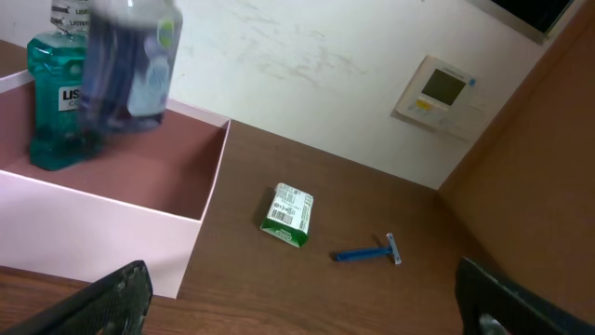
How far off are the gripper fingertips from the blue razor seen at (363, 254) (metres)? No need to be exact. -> From the fingertips, the distance to the blue razor seen at (363, 254) comes to 0.33 metres.
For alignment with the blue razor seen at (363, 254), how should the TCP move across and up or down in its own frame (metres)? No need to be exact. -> To center the blue razor seen at (363, 254) on the tool axis, the gripper moves 0.09 metres to the right and 0.20 metres down.
